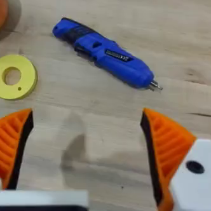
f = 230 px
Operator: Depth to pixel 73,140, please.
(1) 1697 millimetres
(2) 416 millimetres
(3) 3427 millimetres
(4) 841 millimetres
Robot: (2) 416 millimetres
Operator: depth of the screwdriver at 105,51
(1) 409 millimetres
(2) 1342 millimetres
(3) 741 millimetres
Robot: (1) 409 millimetres
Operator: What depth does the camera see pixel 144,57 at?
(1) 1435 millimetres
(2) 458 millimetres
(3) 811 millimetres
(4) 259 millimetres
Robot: (2) 458 millimetres
